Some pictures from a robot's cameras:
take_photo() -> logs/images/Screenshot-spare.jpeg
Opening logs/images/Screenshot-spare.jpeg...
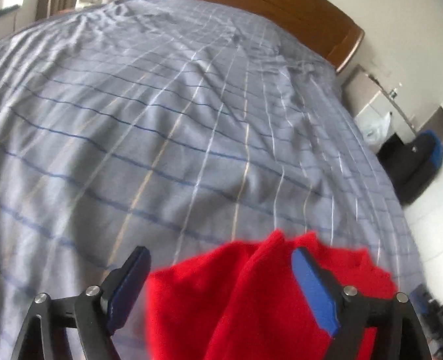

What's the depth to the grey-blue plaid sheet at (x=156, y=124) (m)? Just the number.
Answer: 0.226
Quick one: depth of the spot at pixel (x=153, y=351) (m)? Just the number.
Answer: 0.087
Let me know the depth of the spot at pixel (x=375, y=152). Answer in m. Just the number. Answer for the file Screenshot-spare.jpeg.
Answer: 1.252
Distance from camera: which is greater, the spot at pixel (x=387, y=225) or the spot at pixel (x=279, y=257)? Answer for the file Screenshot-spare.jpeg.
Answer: spot at pixel (x=387, y=225)
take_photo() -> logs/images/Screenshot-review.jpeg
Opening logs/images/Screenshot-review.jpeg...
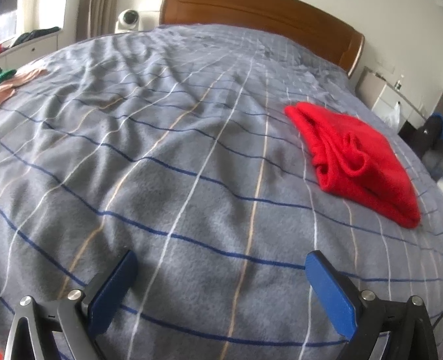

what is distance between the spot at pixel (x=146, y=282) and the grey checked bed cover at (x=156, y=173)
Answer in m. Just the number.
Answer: 0.077
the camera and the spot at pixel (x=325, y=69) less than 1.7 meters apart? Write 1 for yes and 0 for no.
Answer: 1
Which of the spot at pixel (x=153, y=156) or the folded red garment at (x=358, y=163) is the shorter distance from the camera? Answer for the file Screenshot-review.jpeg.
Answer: spot at pixel (x=153, y=156)
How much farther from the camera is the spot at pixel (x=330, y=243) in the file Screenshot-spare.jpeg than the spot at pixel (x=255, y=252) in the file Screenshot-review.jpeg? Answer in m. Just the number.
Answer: 0.107
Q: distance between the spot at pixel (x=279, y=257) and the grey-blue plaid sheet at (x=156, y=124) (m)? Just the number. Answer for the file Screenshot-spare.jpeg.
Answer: 0.198
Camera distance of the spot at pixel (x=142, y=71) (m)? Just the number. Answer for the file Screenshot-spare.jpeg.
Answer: 0.296
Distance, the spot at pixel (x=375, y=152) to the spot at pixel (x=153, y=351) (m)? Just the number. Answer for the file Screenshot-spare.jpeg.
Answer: 1.752
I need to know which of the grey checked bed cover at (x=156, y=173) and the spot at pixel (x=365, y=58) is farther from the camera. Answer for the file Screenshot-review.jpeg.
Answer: spot at pixel (x=365, y=58)
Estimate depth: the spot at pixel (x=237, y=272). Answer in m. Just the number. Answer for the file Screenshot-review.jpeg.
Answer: 0.104
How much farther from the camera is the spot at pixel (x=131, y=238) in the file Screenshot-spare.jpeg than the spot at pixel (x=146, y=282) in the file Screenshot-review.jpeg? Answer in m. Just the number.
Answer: 0.053
